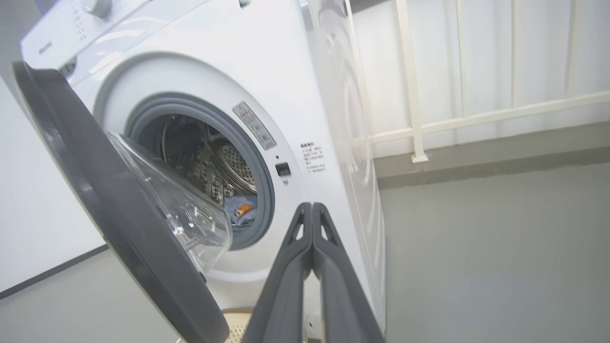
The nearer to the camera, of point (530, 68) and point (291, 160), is point (291, 160).
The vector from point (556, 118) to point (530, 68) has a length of 278 mm.
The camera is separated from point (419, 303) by 552 mm.
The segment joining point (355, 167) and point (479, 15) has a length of 858 mm.
